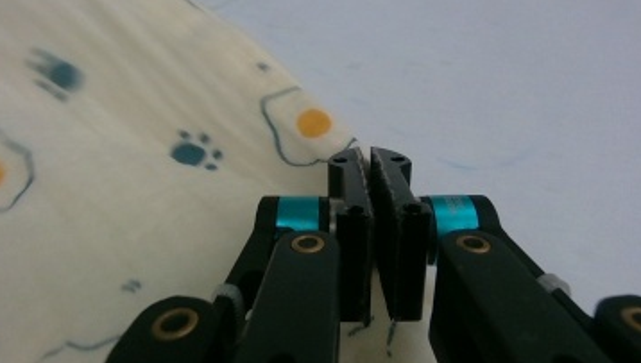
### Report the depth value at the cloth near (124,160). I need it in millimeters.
106

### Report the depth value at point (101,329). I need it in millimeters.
88

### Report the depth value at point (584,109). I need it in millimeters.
162

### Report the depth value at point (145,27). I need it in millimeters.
134

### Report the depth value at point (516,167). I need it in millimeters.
146

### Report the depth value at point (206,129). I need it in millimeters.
113

